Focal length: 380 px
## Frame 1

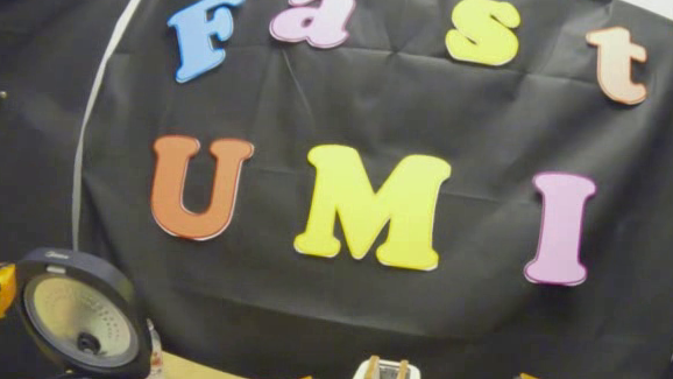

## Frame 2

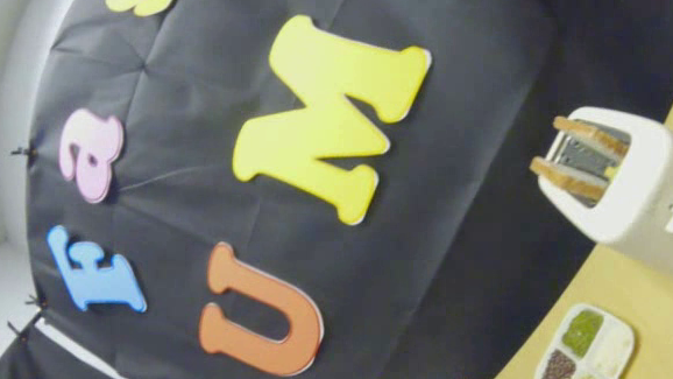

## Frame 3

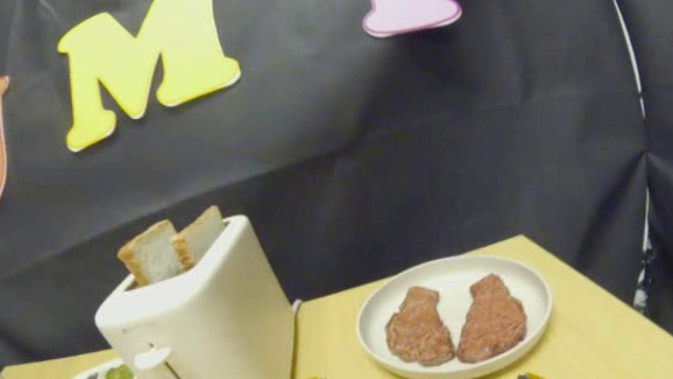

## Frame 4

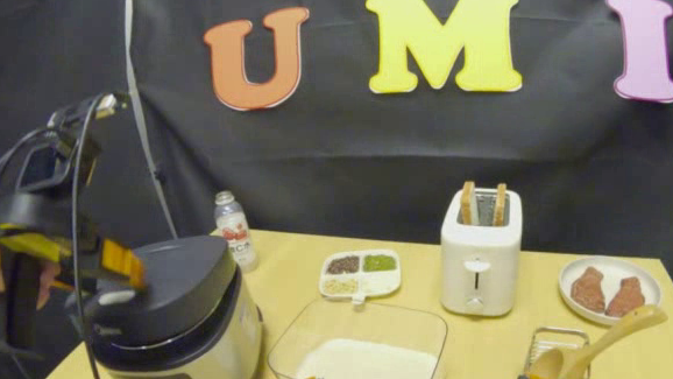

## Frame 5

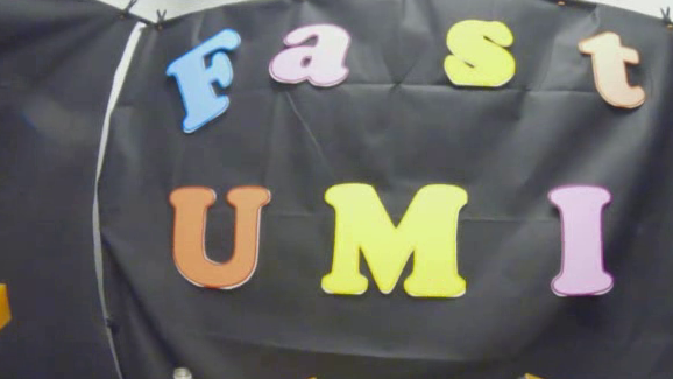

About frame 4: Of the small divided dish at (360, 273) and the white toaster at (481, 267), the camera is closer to the white toaster.
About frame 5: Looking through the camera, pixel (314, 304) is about 89 centimeters away.
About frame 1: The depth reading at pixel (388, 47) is 93 centimeters.
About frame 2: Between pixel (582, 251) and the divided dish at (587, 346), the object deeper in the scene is pixel (582, 251).
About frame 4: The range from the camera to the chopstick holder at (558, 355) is 33 centimeters.
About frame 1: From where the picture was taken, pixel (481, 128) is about 86 centimeters away.
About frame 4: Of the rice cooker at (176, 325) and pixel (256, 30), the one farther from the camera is pixel (256, 30).
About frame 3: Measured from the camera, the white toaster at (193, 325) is 24 centimeters away.
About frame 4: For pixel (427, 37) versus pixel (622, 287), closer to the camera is pixel (622, 287).
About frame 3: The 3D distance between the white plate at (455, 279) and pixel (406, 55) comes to 40 centimeters.
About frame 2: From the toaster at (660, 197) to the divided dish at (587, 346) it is 29 centimeters.
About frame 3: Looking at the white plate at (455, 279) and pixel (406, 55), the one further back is pixel (406, 55).
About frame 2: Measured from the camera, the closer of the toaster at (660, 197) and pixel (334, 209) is the toaster at (660, 197).
